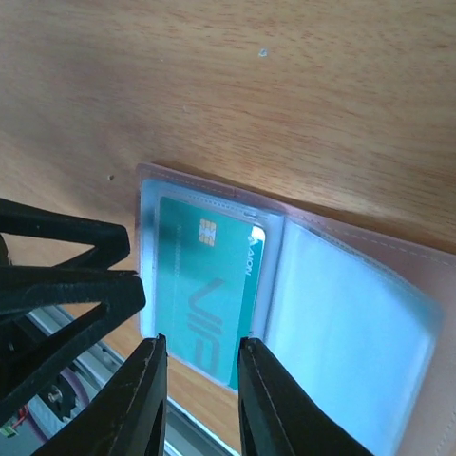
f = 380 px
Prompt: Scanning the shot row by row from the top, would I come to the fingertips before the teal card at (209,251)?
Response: no

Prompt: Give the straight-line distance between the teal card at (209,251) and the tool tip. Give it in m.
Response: 0.071 m

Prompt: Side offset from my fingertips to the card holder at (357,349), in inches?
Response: right: 2.0 in

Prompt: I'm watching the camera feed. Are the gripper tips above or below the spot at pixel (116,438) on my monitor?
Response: above

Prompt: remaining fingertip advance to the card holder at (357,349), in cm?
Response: 2.2 cm

